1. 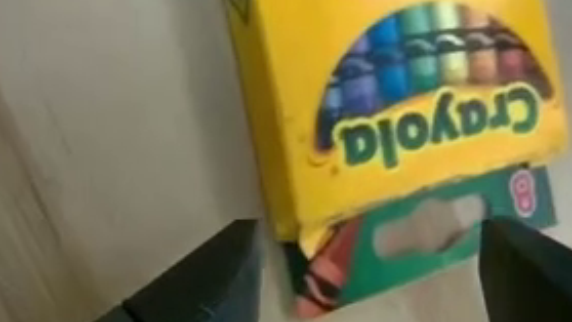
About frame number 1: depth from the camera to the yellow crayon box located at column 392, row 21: 0.128 metres
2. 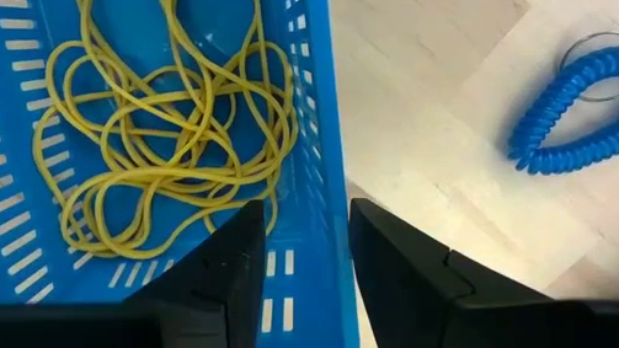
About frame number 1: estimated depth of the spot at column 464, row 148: 0.135 metres
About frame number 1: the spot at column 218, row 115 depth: 0.120 metres
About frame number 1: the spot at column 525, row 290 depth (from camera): 0.088 metres
